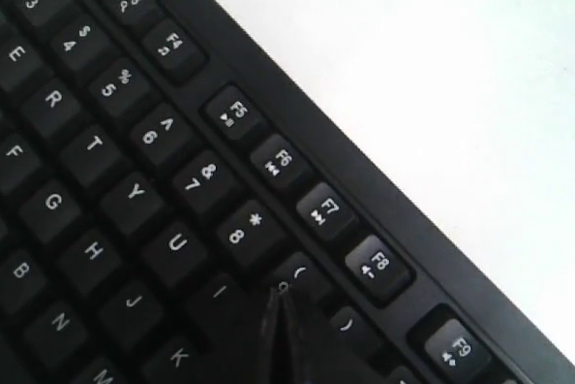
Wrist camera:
Which direction, left or right, aligns the end effector with the keyboard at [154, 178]? Answer: left
How far forward is the keyboard, measured from the fingertips along where the gripper points? Answer: 2.8 centimetres
